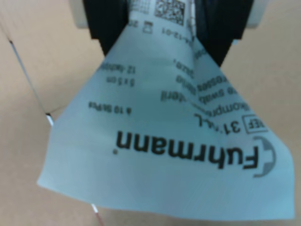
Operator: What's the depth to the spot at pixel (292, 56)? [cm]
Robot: Its depth is about 20.4 centimeters.
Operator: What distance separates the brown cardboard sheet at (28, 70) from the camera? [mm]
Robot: 199 millimeters.
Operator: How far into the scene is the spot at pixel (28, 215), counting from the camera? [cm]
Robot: It's 14.2 centimeters away.
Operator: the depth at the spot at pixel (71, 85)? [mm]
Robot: 191 millimeters.
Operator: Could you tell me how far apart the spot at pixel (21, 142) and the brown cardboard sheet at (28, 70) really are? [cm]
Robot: It's about 5.7 centimeters.
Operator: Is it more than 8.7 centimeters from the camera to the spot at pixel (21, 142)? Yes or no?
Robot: yes
